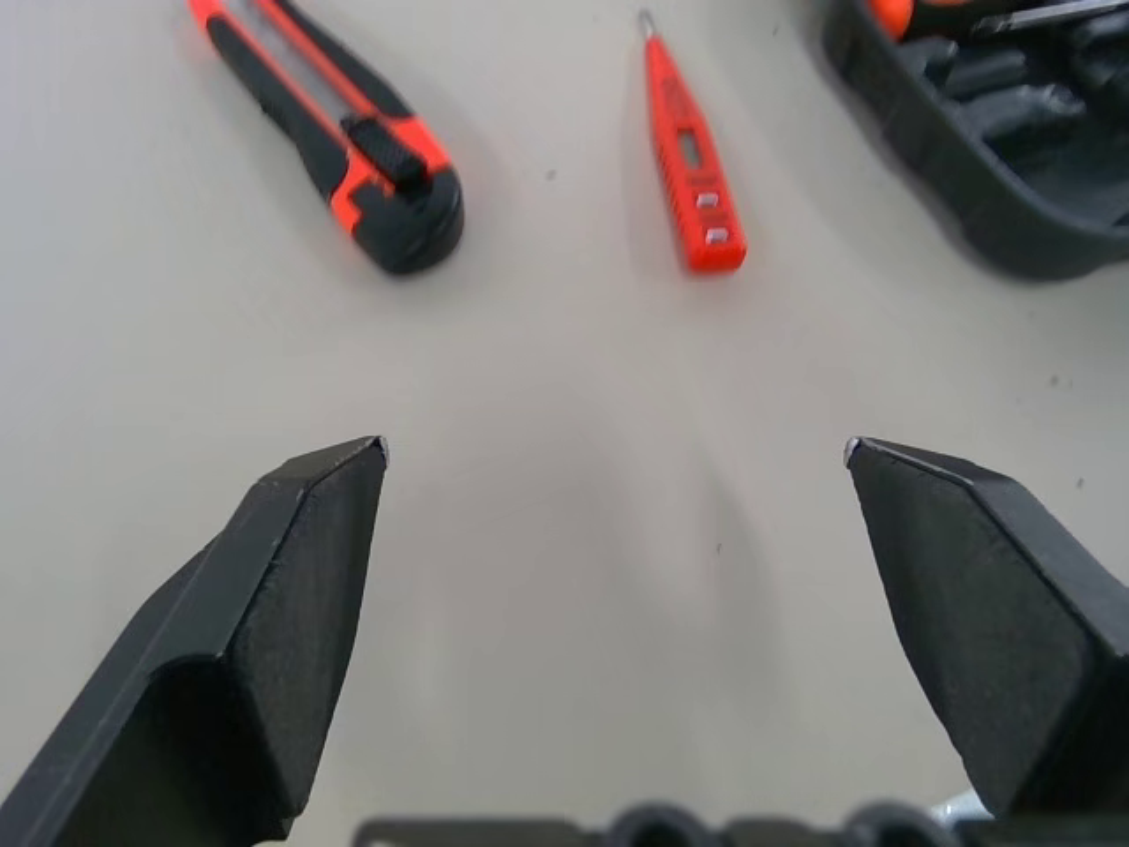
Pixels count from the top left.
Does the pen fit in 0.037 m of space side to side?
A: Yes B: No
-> A
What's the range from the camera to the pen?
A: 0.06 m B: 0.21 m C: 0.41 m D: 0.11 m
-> B
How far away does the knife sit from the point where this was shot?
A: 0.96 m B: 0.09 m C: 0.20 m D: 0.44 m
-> C
